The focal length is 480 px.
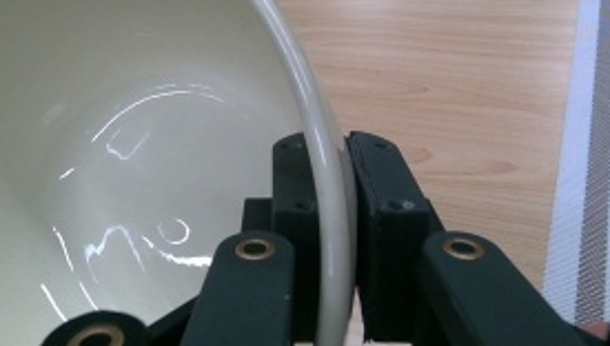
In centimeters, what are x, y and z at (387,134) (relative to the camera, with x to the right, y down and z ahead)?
(5.6, -2.7, 33.0)

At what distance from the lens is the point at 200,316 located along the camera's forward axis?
0.196 feet

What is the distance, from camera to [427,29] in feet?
1.31

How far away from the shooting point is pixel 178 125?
0.553 feet

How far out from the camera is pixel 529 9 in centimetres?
38.8

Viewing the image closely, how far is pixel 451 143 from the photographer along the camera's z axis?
313 millimetres

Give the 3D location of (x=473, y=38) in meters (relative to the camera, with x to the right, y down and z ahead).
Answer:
(0.133, -0.107, 0.379)

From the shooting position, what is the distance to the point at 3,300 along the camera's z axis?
0.17m

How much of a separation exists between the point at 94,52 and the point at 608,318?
24.4 cm

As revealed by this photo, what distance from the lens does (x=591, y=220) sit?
25.7 cm

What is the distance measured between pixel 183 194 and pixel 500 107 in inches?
9.39

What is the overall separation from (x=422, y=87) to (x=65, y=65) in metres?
0.26

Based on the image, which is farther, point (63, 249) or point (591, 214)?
point (591, 214)

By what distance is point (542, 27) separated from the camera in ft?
1.21

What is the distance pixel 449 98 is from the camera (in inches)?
13.37

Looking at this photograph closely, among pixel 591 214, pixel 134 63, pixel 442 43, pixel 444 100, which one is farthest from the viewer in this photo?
pixel 442 43

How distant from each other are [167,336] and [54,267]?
134 mm

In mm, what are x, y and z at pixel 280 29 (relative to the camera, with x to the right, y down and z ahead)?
(-4, -25, 81)

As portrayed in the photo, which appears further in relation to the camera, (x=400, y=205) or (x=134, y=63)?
(x=134, y=63)

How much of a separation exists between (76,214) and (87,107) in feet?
0.13

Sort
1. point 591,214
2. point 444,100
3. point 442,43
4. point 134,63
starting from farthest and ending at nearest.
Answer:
point 442,43, point 444,100, point 591,214, point 134,63

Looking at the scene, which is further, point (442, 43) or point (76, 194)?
point (442, 43)

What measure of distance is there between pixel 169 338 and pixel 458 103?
0.31 meters
